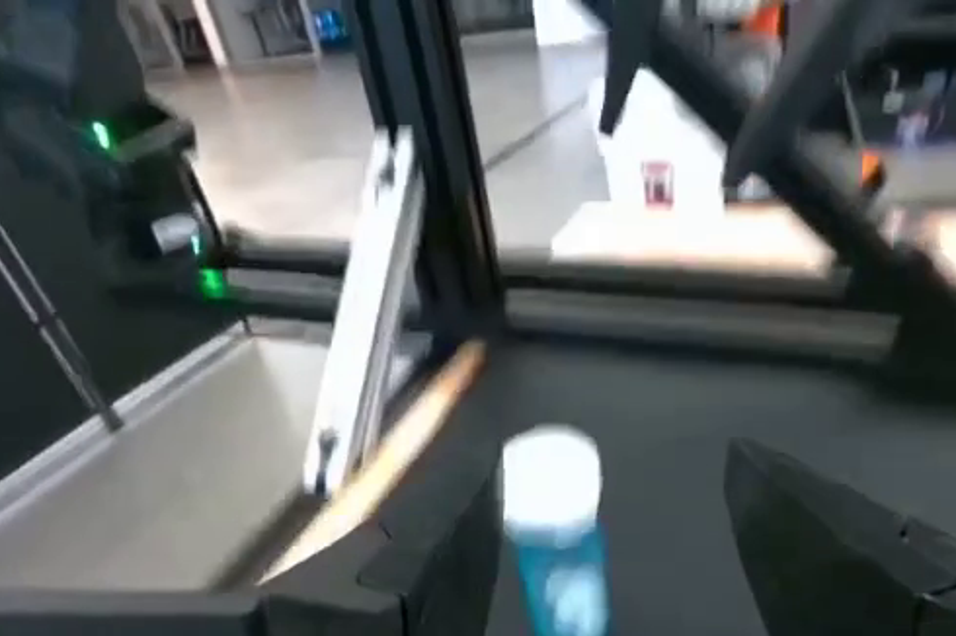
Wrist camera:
The blue bottle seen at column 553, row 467 lies roughly 44 millimeters from the fingertips.
